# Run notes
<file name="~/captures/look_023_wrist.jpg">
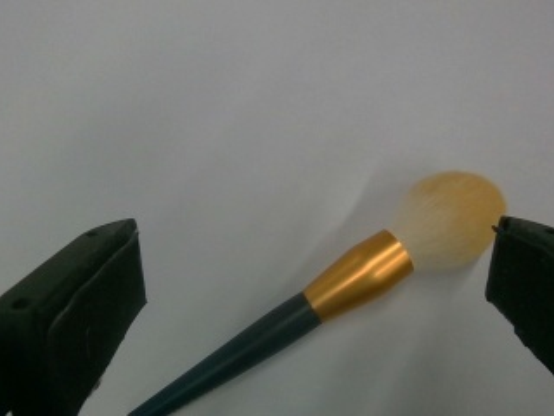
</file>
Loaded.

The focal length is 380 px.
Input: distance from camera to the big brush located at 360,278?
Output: 161 mm
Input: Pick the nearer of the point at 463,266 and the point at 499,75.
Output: The point at 463,266
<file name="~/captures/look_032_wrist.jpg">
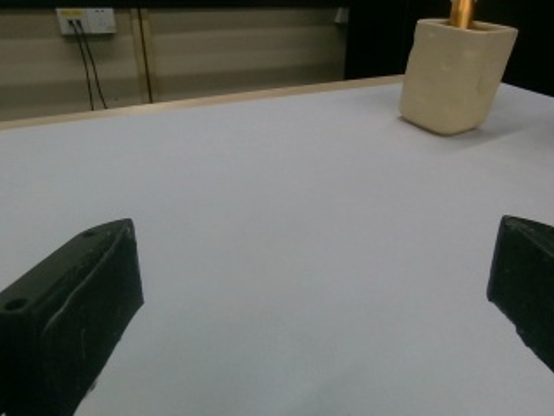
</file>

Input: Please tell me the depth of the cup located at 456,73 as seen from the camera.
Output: 373 mm
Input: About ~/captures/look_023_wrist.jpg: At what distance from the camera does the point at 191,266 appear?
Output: 188 mm
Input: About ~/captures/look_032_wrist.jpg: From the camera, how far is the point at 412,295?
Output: 213 mm
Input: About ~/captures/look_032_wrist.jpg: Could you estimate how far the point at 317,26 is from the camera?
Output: 1724 mm
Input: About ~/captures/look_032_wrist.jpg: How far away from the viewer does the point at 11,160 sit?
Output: 318 mm
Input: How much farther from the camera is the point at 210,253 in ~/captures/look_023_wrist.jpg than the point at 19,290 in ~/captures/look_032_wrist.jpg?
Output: 127 mm
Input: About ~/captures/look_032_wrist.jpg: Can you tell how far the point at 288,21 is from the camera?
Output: 1639 mm
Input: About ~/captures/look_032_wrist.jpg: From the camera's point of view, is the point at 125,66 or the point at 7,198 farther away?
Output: The point at 125,66
